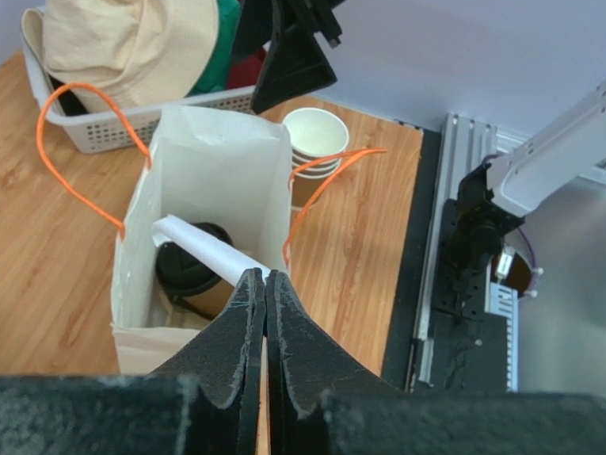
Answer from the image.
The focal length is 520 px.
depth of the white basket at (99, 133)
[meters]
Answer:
0.684 m
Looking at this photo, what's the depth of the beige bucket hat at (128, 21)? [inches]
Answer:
25.2 in
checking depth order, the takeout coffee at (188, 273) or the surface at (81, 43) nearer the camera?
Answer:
the takeout coffee at (188, 273)
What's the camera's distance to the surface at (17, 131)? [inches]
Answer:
29.0 in
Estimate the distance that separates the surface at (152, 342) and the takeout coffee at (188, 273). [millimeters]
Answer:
183 mm
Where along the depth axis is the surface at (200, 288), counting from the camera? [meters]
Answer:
0.521 m
